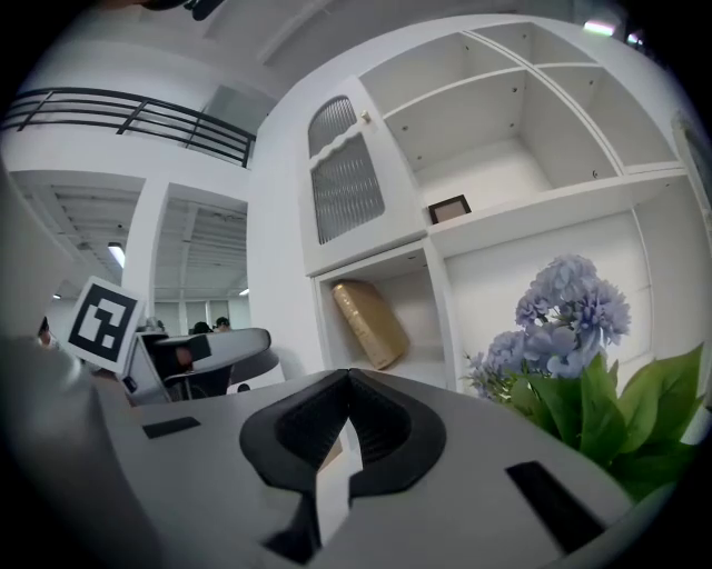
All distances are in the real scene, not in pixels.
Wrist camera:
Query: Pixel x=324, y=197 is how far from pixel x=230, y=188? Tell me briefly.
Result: Roughly 157.1 cm in a straight line.
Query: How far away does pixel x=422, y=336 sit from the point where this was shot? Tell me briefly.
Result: Roughly 47.5 cm from the viewpoint.
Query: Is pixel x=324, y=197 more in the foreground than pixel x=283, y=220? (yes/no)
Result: Yes
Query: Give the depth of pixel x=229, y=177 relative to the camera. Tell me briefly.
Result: Maybe 125.3 cm.
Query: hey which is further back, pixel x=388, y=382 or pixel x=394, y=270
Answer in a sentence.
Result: The more distant is pixel x=394, y=270.
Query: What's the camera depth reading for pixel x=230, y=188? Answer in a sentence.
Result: I'd estimate 126.4 cm.
